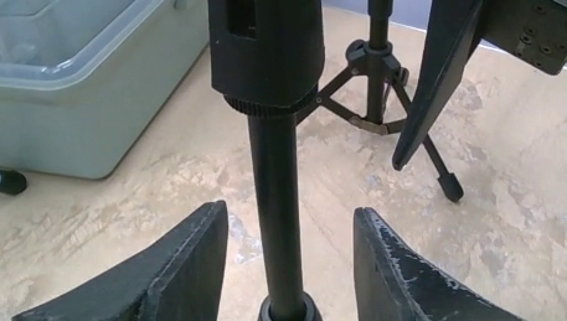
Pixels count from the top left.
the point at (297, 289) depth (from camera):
169 millimetres
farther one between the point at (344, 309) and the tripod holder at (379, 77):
the tripod holder at (379, 77)
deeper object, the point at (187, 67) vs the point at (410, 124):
the point at (187, 67)
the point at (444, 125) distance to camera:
478 millimetres
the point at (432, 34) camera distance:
211 millimetres
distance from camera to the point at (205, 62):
582 millimetres
